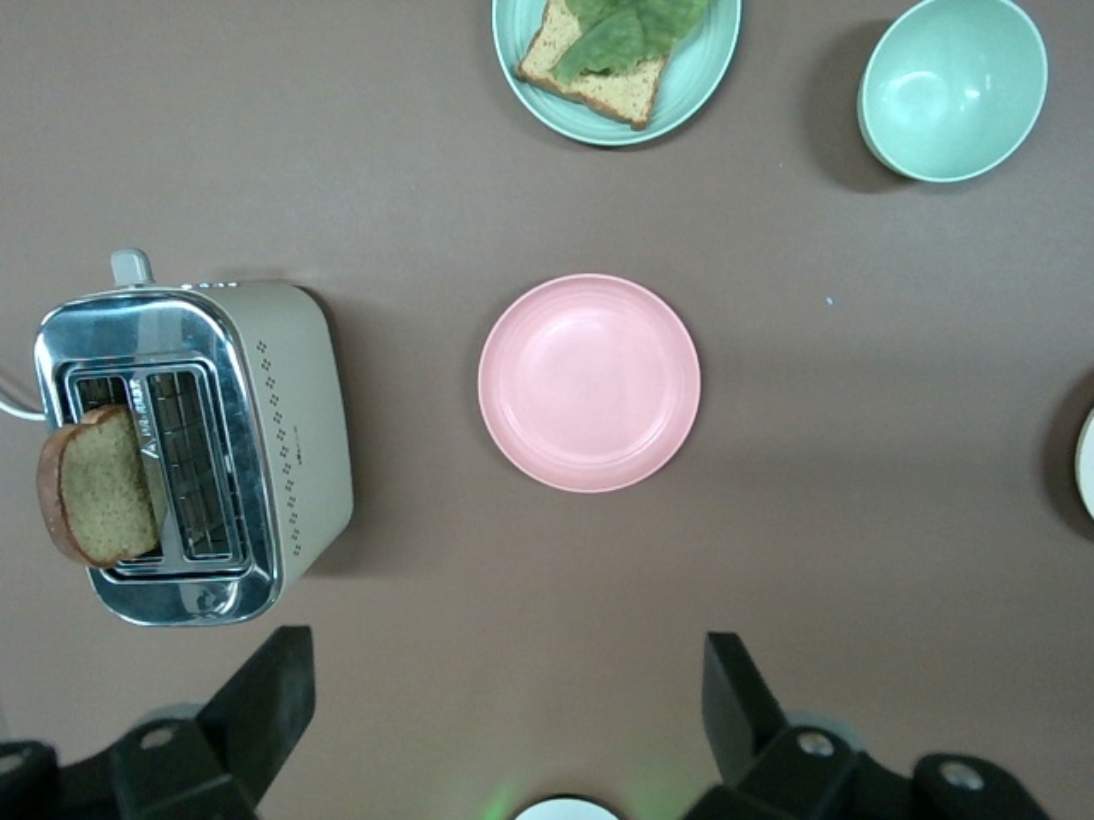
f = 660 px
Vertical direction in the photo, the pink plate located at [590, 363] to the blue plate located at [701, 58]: up.
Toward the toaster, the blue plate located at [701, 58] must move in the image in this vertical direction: down.
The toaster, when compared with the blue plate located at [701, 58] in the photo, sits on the left.
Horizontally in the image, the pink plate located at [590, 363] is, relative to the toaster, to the right.
